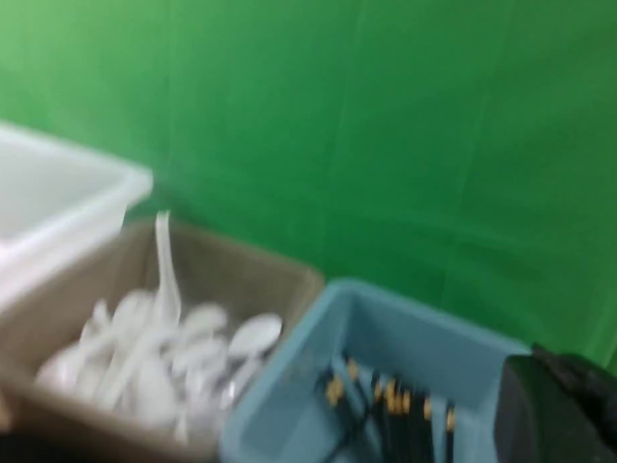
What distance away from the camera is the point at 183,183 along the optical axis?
0.691m

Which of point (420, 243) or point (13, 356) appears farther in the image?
point (420, 243)

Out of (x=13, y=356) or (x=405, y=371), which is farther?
(x=405, y=371)

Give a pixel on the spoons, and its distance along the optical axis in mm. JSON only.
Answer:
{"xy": [151, 363], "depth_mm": 546}

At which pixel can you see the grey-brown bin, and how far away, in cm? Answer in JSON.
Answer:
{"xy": [83, 423], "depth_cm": 43.9}

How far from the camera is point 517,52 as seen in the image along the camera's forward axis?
520mm

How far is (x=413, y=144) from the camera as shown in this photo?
1.915ft

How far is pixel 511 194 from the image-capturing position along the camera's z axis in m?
0.566

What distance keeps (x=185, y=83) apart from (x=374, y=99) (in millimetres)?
205

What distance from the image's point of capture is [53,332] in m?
0.546

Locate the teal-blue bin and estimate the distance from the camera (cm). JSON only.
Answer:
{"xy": [284, 417], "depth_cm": 52.1}

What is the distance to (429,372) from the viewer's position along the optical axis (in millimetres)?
628

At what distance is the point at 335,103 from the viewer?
59.7cm

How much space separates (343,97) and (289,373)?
268 millimetres

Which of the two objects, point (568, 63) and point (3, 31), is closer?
point (568, 63)

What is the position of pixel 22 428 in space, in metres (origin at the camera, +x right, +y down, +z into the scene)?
(-0.235, 0.162, 0.504)

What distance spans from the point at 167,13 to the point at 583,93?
0.406 m

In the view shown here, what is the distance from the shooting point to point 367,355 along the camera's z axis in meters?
0.643

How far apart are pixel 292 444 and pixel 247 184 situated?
0.277 meters

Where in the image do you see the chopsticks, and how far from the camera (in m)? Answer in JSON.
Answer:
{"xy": [397, 407], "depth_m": 0.595}

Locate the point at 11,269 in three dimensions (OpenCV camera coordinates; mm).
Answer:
(-243, 31, 505)
